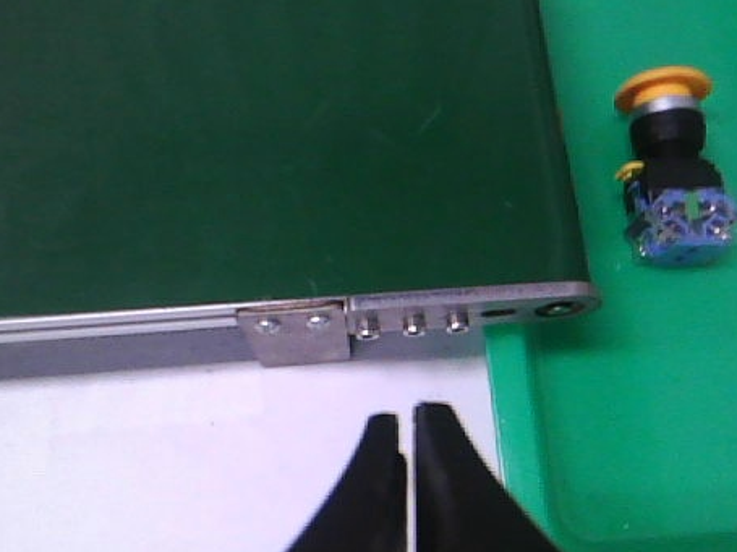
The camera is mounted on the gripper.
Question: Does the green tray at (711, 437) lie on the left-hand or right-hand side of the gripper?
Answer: Right

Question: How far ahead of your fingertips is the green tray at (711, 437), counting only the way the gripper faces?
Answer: 15.9 cm

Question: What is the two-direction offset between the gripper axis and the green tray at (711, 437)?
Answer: Right 11.1 cm, down 9.9 cm

